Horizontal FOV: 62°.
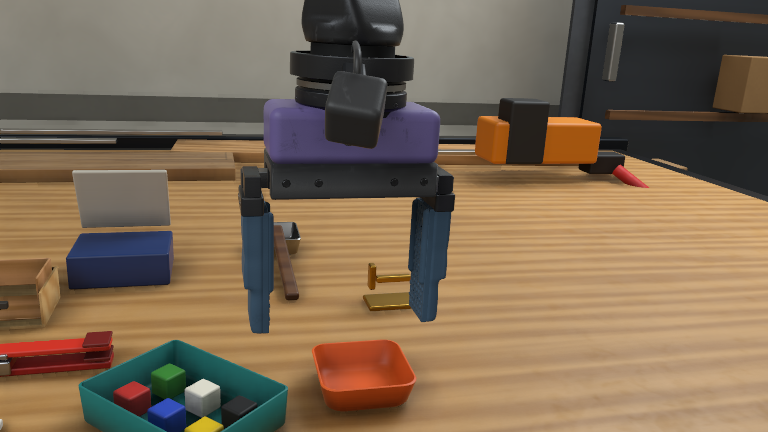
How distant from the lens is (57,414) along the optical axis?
26.95 inches

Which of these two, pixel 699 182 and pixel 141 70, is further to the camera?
pixel 141 70

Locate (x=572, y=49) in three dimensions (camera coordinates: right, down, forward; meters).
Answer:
(0.752, -0.664, 2.549)

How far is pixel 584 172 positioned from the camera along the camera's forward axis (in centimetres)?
205.9

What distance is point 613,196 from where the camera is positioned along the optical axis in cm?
176.4

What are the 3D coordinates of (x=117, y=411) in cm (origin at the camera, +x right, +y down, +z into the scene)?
(-26.2, 19.2, 62.8)

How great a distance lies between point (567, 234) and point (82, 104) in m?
1.954

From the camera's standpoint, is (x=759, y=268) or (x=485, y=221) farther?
(x=485, y=221)

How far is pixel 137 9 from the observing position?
2.427 m

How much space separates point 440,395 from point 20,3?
2314 mm

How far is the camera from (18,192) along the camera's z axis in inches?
59.06

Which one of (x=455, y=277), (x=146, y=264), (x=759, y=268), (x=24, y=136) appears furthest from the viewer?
(x=24, y=136)

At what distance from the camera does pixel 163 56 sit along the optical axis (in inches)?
98.32

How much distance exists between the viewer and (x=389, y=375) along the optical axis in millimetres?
789

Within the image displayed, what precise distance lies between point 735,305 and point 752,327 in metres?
0.085

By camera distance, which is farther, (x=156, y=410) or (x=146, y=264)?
(x=146, y=264)

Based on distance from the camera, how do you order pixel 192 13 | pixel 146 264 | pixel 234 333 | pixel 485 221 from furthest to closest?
1. pixel 192 13
2. pixel 485 221
3. pixel 146 264
4. pixel 234 333

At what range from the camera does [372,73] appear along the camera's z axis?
331 millimetres

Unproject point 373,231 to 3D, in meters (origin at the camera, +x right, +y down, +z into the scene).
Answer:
(-0.022, 0.033, 1.353)

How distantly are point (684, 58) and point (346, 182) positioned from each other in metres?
2.705

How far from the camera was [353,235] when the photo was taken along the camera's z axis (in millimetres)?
1320

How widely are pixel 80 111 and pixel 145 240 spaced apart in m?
1.672

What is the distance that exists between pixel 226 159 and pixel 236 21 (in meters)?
0.957
